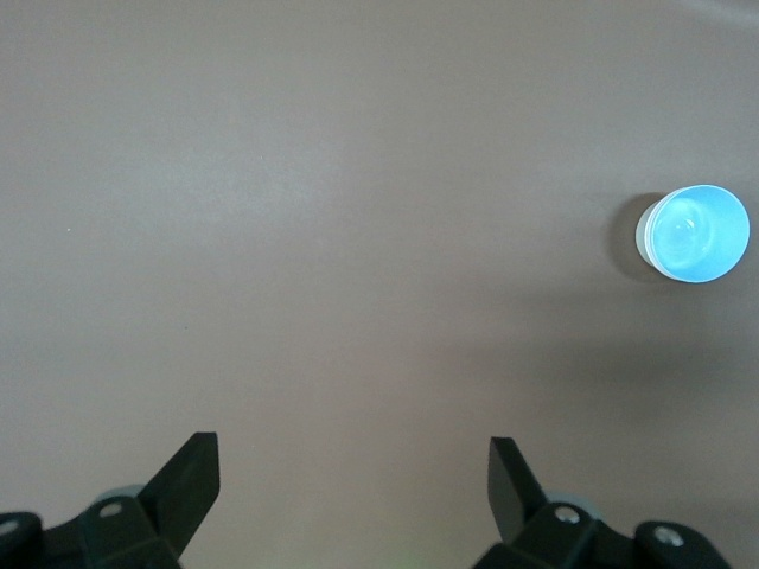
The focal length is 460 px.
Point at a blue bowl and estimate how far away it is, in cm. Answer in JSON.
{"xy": [691, 234], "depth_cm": 59.3}
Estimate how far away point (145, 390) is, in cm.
65.1
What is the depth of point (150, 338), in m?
0.643
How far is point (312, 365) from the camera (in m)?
0.643
